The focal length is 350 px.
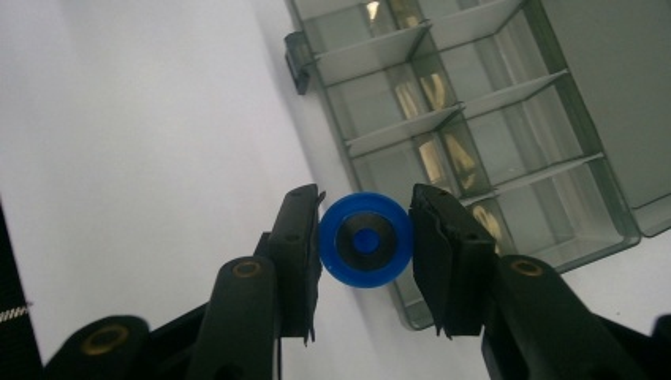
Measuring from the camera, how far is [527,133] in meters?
0.22

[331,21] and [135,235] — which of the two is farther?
[331,21]

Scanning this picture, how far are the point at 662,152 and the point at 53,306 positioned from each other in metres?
0.38

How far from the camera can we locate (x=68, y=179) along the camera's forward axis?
20.3cm

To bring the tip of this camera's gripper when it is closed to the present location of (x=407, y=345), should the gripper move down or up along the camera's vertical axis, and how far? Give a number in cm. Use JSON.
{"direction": "down", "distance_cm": 8.7}

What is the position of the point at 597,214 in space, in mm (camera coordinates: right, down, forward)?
(168, 16, 218)

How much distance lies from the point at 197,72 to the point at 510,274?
21.2 centimetres

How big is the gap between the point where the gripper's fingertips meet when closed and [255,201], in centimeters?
11.2

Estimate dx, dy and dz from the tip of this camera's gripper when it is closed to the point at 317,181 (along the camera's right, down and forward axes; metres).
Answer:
(-0.020, -0.012, 0.100)

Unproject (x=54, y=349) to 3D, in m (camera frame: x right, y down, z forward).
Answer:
(-0.159, 0.090, 0.193)

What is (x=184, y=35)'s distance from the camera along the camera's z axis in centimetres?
21.7

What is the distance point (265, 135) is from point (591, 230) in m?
0.21

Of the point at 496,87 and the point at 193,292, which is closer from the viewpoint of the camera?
the point at 193,292

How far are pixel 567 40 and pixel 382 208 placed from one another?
8.68 inches

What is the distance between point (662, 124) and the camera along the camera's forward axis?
0.22 m

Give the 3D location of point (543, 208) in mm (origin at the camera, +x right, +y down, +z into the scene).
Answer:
(133, 12, 218)

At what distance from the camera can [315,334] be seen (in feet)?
0.66

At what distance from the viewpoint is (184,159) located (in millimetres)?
209

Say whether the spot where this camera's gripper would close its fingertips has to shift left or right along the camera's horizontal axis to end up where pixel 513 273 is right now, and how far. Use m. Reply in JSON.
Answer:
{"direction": "right", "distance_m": 0.025}

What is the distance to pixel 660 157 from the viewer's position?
218 millimetres

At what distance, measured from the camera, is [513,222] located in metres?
0.22

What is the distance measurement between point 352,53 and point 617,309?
0.23 meters

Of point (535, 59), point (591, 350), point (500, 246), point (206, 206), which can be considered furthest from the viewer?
point (535, 59)

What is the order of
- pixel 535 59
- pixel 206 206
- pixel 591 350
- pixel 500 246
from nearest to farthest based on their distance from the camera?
1. pixel 591 350
2. pixel 500 246
3. pixel 206 206
4. pixel 535 59

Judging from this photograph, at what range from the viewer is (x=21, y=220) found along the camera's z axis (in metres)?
0.20

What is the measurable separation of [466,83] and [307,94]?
10.4 cm

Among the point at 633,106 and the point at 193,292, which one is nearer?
the point at 193,292
